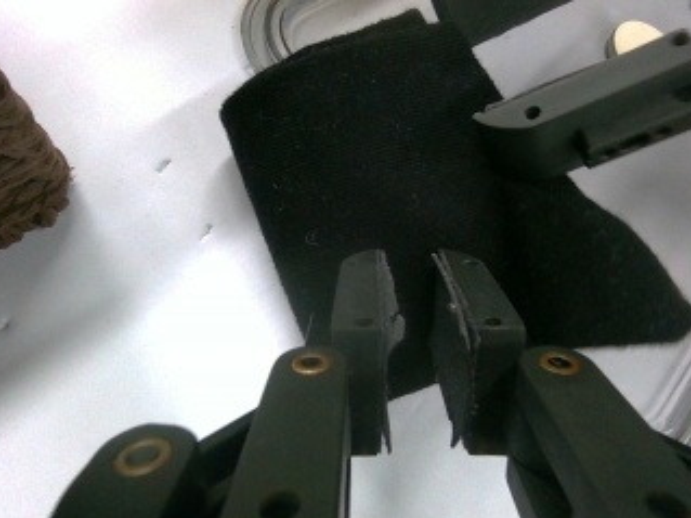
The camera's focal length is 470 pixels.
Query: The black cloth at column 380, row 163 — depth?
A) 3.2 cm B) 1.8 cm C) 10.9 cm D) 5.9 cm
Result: C
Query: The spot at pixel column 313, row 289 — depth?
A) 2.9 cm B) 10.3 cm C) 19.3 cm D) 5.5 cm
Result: B
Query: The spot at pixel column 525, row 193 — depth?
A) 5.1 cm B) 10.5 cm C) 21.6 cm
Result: B
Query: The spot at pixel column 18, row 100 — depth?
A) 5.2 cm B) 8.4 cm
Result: B
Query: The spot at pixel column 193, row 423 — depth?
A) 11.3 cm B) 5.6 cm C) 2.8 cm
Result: A
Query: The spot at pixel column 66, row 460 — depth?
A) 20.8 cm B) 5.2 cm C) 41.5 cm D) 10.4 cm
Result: D
